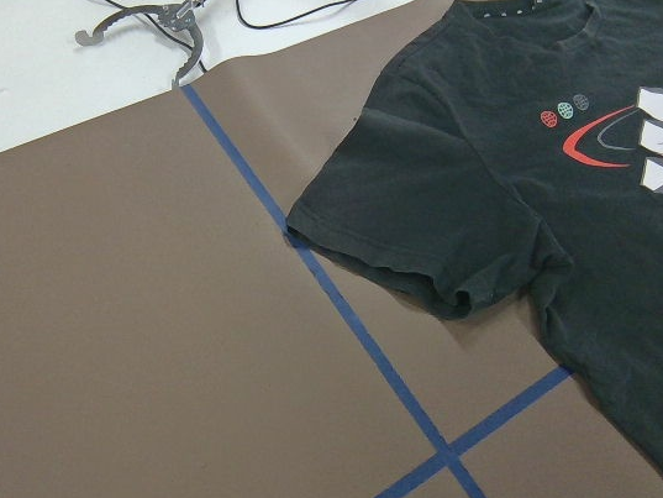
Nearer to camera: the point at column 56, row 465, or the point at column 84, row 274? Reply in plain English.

Closer: the point at column 56, row 465

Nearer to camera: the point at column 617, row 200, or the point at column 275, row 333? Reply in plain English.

Closer: the point at column 275, row 333

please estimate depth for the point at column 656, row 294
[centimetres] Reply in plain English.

I'd say 47.5 centimetres.

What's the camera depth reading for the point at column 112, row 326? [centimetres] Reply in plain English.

The point at column 112, row 326 sits about 41.9 centimetres away.

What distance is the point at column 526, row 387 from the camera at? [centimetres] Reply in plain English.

I'd estimate 42.5 centimetres.

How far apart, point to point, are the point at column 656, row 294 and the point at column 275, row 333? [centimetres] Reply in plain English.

roughly 30.9 centimetres

